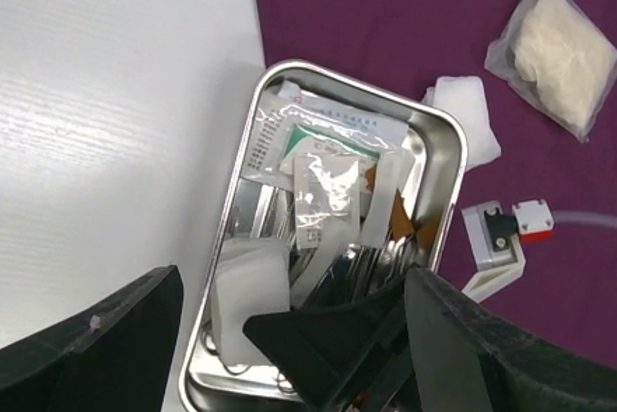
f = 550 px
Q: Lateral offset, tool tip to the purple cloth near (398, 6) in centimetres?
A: 7.1 centimeters to the right
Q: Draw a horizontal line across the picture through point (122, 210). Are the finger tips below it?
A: yes
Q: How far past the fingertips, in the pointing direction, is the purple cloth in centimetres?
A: about 30.2 centimeters
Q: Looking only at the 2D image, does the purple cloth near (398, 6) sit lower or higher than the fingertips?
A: higher
